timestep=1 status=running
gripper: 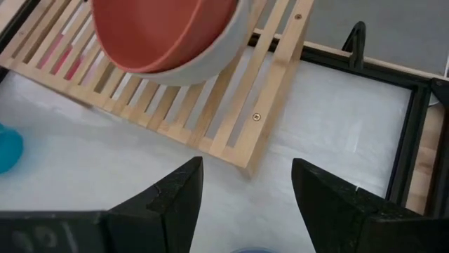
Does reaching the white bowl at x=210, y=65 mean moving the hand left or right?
Left
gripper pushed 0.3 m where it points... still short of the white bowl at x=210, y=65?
No
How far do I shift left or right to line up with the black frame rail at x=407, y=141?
Right: 0.283 m
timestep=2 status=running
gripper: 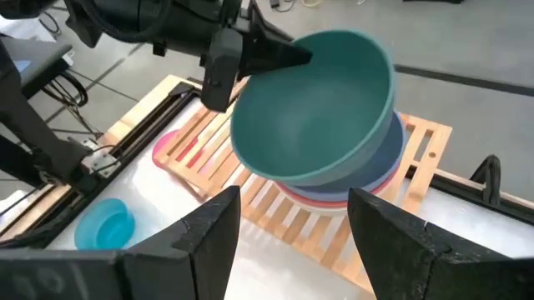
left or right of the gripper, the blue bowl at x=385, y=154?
Right
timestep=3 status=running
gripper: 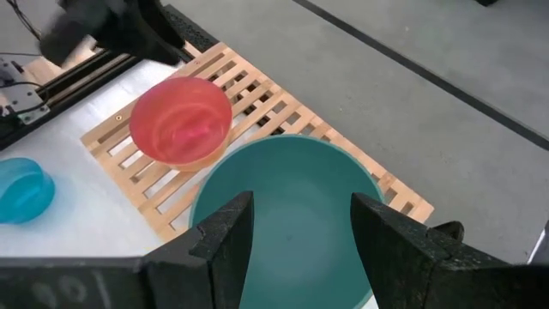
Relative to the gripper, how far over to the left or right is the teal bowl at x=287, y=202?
Left: 0.001 m
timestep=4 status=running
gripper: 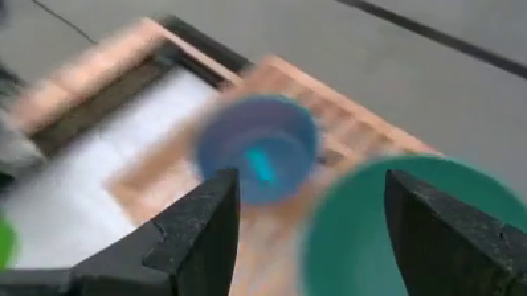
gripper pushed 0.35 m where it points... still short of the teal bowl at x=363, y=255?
No
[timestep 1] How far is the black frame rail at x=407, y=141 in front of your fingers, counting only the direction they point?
Approximately 0.237 m
